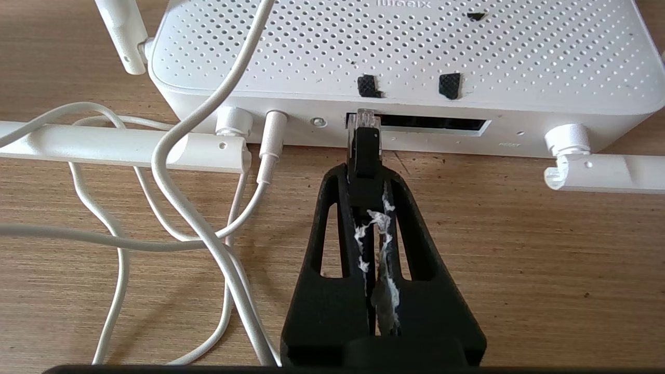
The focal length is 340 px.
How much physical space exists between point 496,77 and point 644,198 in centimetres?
8.5

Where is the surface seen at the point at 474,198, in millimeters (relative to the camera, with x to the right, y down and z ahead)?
(59, 3, 142)

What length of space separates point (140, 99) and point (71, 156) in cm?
5.1

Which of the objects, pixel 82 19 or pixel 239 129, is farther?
pixel 82 19

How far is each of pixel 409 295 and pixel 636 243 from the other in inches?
4.55

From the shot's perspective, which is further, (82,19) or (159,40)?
(82,19)

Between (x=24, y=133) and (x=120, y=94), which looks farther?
(x=120, y=94)

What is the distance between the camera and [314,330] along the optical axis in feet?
0.23

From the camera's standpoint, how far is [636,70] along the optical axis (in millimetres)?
124

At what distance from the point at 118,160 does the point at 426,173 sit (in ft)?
0.40

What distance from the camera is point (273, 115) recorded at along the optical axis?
0.421 ft

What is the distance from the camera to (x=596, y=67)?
124 mm

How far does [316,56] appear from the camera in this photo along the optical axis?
0.417 ft

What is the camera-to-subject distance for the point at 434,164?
14.8 cm

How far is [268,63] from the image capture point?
0.13 meters

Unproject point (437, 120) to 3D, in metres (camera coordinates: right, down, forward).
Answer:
(0.041, -0.028, 0.134)

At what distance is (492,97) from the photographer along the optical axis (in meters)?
0.12

